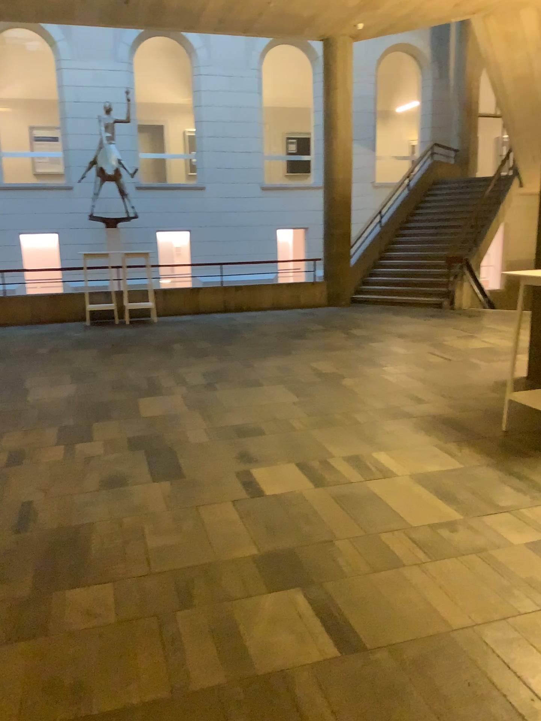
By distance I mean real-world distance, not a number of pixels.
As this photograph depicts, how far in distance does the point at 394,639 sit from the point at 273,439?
2255mm

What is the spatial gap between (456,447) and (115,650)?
2701 mm

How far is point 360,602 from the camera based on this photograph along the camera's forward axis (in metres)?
2.45

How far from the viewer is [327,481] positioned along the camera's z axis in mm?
3643

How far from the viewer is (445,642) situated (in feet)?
7.25

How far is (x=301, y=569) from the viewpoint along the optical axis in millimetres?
2711

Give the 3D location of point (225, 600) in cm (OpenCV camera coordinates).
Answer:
(-18, 103, 249)

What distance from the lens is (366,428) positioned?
15.0ft

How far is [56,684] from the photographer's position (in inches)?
80.2

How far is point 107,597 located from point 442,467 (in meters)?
2.21

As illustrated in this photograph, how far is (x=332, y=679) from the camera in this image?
80.6 inches

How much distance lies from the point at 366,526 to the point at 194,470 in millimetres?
1269

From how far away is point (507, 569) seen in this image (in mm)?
2658

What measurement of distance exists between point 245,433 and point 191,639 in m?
2.32

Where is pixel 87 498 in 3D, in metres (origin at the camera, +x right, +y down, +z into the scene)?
(-1.05, 0.84, 3.45)

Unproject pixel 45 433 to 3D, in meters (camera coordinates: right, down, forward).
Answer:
(-1.70, 0.61, 4.53)

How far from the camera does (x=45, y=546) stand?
294cm
